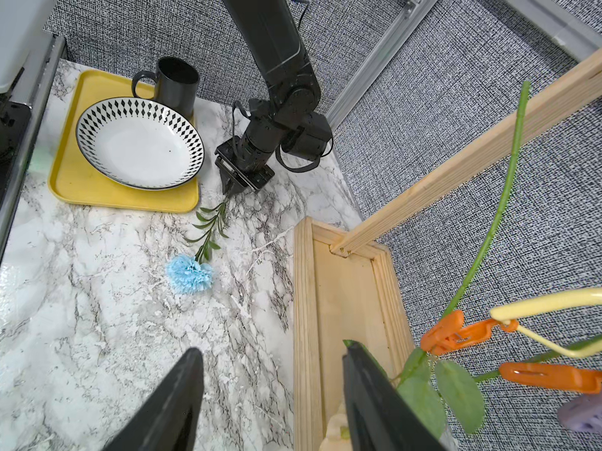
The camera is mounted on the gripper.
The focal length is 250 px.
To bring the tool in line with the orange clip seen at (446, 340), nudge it right.
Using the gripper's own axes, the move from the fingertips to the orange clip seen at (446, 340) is 0.147 m to the right, 0.096 m down and 0.091 m forward.
